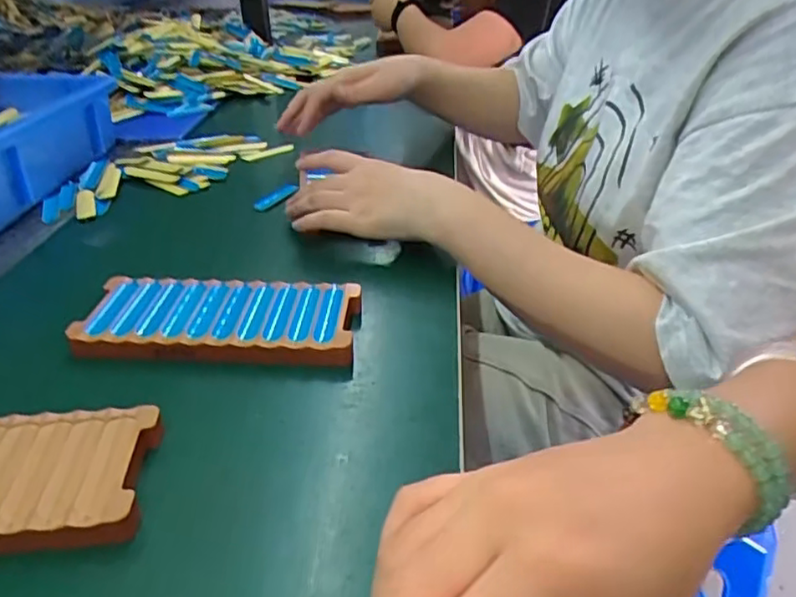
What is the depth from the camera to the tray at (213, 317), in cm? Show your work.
Edges: (64, 330), (353, 339)
Actual size parallel to the image plane ≈ 18.8 cm
Apparent size = √((353 − 64)² + (339 − 330)²) = 289 px
Focal length ≈ 640 px
Depth = focal length × actual size / apparent size = 640 × 18.8 / 289 = 41.6 cm
